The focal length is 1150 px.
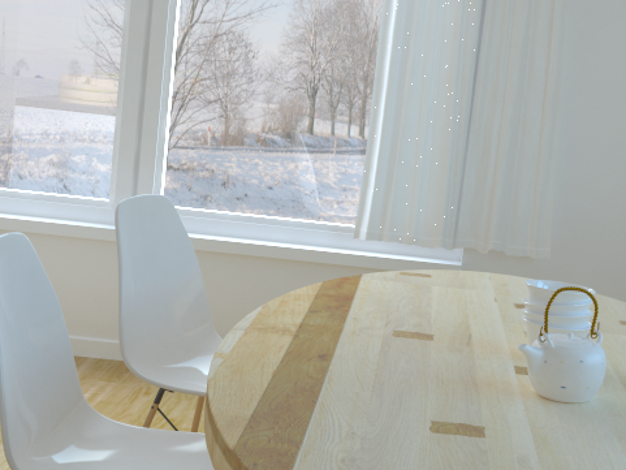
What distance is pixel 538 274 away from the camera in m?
4.64

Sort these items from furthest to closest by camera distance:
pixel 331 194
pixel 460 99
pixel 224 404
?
1. pixel 331 194
2. pixel 460 99
3. pixel 224 404

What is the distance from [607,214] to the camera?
4577 millimetres

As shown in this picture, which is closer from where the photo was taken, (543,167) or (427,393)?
(427,393)

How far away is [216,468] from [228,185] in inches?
120

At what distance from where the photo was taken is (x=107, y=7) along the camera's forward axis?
15.6 feet

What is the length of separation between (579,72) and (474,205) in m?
0.68

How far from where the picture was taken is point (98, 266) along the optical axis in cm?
483

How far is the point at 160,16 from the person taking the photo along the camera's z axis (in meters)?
4.72

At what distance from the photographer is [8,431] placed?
2.20 meters

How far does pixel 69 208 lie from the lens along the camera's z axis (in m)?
4.87

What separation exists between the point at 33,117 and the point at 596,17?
233 cm

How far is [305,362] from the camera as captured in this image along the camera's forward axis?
2.26 m

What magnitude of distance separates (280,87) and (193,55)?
1.24ft

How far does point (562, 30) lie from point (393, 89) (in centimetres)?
71

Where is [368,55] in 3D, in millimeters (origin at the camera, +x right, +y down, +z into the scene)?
(228, -734, 4683)

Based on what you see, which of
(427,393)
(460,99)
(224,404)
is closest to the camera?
(224,404)

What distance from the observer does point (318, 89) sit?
15.5 feet

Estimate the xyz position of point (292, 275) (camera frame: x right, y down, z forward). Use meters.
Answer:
(-0.08, 0.16, 4.75)

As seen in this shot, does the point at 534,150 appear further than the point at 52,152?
No

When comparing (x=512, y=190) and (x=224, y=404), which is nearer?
(x=224, y=404)

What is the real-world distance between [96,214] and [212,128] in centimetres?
59

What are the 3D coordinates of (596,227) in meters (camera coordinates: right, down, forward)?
(1.15, -0.03, 4.59)
